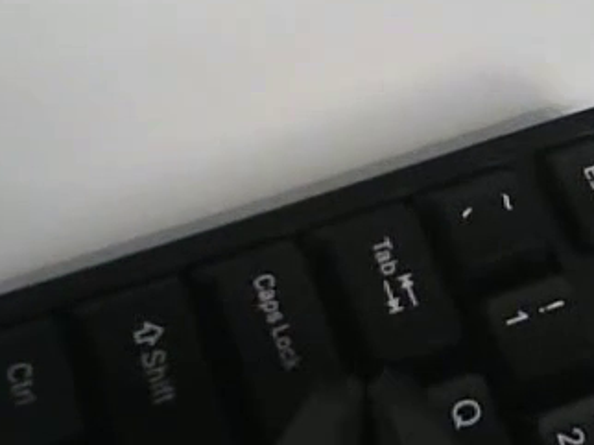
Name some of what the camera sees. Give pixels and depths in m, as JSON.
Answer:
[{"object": "keyboard", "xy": [150, 362], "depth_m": 0.135}]

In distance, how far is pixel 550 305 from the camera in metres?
0.14

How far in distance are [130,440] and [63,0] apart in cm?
9.0

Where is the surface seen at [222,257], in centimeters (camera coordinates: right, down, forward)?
(-1.2, 0.6, 14.4)

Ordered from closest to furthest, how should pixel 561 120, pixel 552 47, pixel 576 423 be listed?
pixel 576 423
pixel 561 120
pixel 552 47

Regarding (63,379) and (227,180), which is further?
(227,180)

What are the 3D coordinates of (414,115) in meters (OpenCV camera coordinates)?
(0.022, -0.020, 0.172)

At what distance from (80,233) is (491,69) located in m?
0.08

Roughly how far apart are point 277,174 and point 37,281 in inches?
1.79

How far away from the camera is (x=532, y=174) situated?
149 mm

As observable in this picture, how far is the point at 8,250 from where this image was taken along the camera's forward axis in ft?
0.52

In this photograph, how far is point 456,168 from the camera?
0.15 metres

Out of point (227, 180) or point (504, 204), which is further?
point (227, 180)

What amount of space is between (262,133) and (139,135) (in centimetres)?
2.2

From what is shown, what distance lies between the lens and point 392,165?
6.63 inches

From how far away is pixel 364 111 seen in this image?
0.17m

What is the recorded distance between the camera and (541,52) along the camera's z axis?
178 mm

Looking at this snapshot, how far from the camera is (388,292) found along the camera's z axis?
140 millimetres
